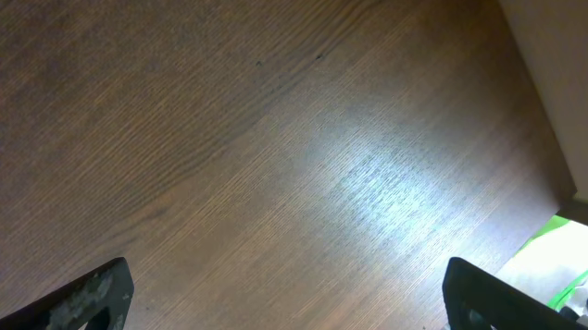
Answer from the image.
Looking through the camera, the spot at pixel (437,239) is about 365 mm away.
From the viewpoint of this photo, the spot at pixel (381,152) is 309 mm away.
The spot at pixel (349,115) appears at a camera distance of 287 mm.
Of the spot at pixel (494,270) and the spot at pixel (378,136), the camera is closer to the spot at pixel (378,136).
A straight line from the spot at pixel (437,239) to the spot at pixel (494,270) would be 122 mm long.
